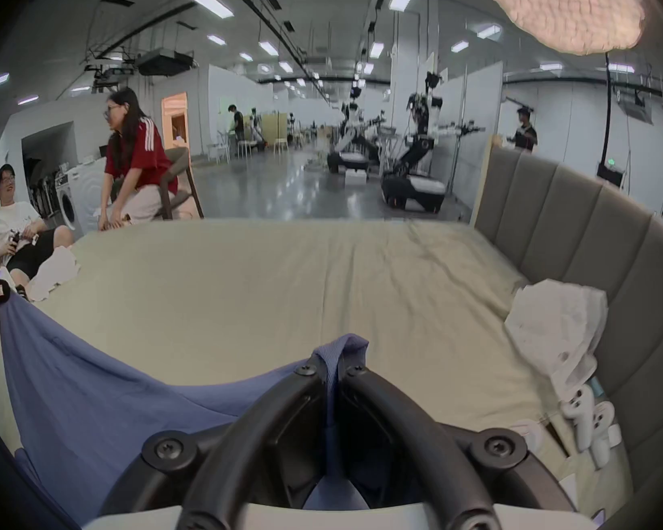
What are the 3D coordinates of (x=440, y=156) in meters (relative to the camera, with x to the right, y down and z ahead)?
(1.745, -1.738, 3.146)

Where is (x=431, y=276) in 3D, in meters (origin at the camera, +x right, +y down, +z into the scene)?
(0.252, 0.030, 0.543)

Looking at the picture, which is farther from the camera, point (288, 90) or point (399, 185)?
point (288, 90)

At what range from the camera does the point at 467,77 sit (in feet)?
6.315

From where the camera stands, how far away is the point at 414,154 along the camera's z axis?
2099 millimetres

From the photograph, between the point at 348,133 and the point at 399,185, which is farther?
the point at 348,133

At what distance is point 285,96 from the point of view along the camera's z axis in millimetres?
5573

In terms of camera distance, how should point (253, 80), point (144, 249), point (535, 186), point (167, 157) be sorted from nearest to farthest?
point (535, 186)
point (144, 249)
point (167, 157)
point (253, 80)

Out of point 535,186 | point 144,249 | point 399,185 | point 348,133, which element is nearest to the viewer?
point 535,186

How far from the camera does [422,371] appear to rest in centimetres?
33.1

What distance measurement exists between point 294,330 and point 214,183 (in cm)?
394.1

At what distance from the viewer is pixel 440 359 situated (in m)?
0.348

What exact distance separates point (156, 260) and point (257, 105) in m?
7.179

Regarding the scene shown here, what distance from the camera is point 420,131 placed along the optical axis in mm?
1999

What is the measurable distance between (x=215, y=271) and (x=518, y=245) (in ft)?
2.869

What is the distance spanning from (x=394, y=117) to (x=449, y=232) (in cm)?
507.3

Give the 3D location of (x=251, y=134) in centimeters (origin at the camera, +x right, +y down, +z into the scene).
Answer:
(-233.6, -372.0, 561.1)

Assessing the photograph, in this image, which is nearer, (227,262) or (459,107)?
(227,262)

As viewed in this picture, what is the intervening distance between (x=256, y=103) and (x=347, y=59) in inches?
121.03

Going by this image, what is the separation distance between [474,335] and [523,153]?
58.3 cm

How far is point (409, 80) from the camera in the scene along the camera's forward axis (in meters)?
3.932

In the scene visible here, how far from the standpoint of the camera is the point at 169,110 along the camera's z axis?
15.229ft

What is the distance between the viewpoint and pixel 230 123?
5452 millimetres
